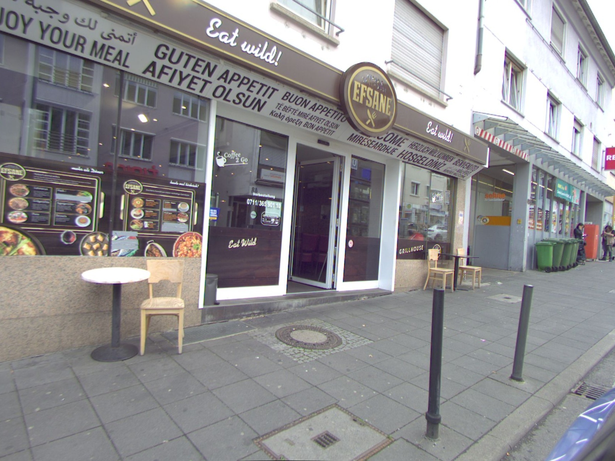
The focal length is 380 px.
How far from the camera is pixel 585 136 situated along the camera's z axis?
55.7 feet

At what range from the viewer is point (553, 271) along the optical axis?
1258 centimetres

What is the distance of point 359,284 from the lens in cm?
715

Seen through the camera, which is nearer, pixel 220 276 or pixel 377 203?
pixel 220 276

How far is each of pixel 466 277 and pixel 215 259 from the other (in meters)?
6.83

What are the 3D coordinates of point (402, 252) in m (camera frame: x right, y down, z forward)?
(1.84, 0.42, 7.60)

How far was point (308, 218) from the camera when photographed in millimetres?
12430

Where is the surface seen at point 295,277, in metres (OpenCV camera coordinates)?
(-0.24, 0.88, 7.42)

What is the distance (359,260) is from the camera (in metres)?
7.10

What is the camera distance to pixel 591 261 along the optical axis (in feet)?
53.7

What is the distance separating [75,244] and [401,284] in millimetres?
5769

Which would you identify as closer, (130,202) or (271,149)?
(130,202)

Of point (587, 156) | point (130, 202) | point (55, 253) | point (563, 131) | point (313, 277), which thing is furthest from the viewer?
point (587, 156)

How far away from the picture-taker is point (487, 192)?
1328 cm

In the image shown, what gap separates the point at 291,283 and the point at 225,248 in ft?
7.06

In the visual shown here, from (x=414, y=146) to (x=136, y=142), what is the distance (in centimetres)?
553

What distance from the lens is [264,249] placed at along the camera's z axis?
5520 millimetres

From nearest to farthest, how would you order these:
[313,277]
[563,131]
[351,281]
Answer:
[351,281] → [313,277] → [563,131]

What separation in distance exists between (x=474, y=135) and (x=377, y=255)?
168 inches

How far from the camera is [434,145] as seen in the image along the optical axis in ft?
24.2

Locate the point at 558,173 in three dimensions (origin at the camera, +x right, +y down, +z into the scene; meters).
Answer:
(9.16, -2.00, 14.48)

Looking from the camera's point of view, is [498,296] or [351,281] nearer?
[351,281]

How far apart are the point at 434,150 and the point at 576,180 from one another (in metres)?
12.0
